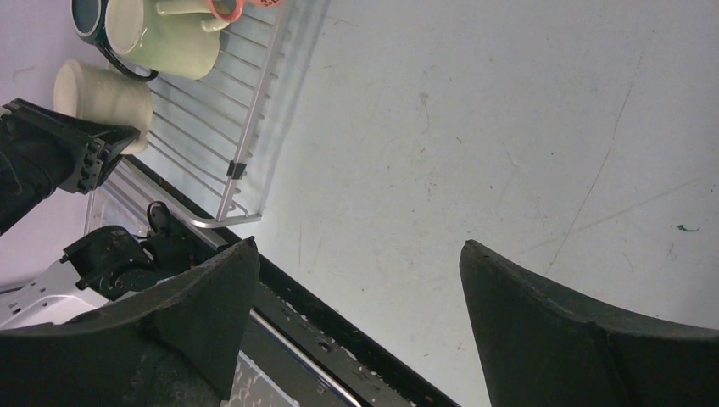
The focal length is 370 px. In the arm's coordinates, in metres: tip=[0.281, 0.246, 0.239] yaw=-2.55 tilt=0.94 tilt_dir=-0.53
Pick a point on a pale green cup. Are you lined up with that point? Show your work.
Pale green cup: at (163, 31)
Going straight down, the gripper lands at: (484, 204)
Error right in the image ≈ -0.307 m
Error up in the image ≈ 0.180 m
Image right, in the arm's axes = (cos(yaw), sin(yaw)) = (cos(-2.55), sin(-2.55)) = (-0.830, -0.558)
Image up, in the arm's axes = (-sin(yaw), cos(yaw)) = (0.558, -0.830)
Move = error right · image right + error up · image up = -0.307 · (-0.830, -0.558) + 0.180 · (0.558, -0.830) = (0.355, 0.022) m
New position = tip + move = (0.281, 0.246) + (0.355, 0.022) = (0.636, 0.268) m
Length of the move = √(0.355² + 0.022²) = 0.356 m
Lined up (within 0.02 m)? 0.356 ≥ 0.02, so no
